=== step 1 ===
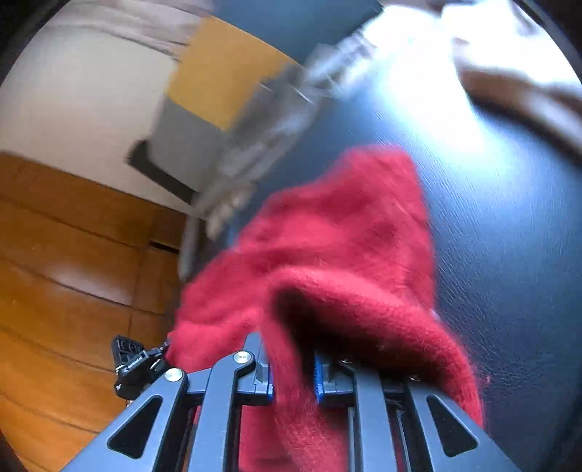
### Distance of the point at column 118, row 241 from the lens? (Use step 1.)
1.048 meters

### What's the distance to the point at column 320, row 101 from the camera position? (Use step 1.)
0.410 meters

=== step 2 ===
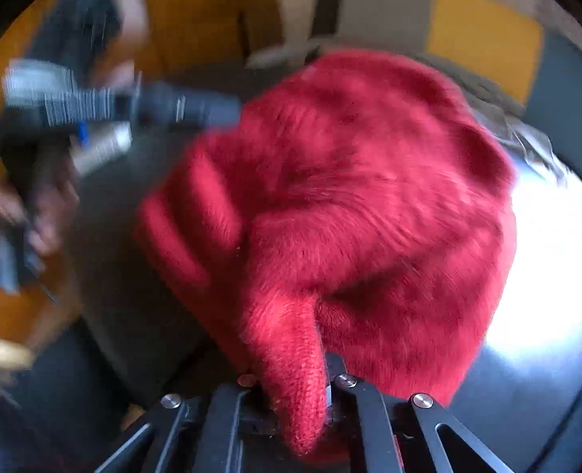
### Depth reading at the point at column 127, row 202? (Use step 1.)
1.182 meters

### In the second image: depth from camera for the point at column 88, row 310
0.194 meters

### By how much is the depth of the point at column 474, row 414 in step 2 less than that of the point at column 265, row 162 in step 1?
0.470 meters

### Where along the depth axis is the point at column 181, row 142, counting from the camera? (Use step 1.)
0.790 meters

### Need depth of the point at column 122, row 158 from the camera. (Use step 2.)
0.360 meters

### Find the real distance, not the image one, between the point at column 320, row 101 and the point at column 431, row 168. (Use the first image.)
0.400 meters

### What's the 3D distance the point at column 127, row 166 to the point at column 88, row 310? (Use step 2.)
0.247 meters

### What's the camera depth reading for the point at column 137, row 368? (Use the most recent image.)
0.158 meters

